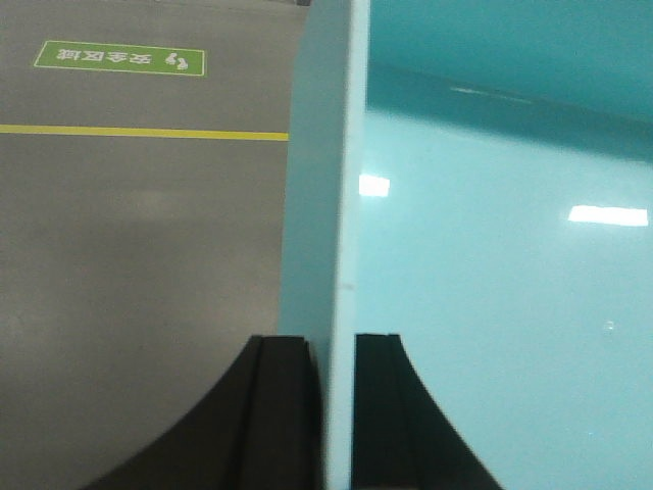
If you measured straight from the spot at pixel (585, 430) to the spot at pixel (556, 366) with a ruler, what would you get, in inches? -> 1.1 inches
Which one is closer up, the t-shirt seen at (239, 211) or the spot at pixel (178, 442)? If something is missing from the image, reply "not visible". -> not visible
